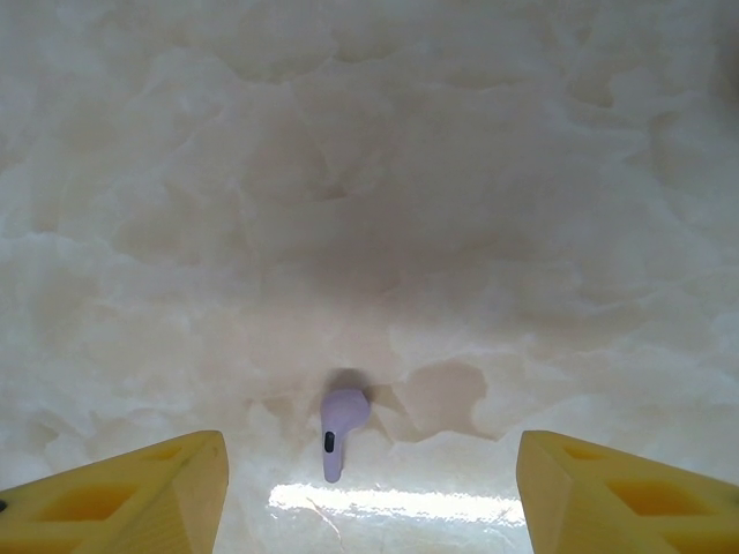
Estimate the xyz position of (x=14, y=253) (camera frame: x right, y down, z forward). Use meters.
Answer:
(-0.135, -0.011, 0.170)

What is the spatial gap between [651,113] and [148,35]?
167 mm

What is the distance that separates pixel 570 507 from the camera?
7.0 centimetres

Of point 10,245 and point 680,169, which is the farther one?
point 10,245

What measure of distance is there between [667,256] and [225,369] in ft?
0.490

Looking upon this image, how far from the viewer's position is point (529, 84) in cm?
14.0

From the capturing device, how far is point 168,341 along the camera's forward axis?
163mm

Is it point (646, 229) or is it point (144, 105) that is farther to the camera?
point (144, 105)

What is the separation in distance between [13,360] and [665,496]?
0.211 metres

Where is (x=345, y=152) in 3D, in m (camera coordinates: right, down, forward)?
(-0.008, -0.042, 0.150)

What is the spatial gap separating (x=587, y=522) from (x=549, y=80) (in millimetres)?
124

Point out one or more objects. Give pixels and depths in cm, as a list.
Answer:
- loose earbud [342,429]: 14.4 cm
- worktop [370,173]: 14.9 cm

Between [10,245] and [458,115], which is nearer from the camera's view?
[458,115]

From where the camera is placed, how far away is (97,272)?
16.6 cm

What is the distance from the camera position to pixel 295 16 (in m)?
0.149

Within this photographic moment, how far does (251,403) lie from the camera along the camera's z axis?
160mm

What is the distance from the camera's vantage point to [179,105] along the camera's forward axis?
0.514 ft

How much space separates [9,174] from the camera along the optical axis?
0.552ft
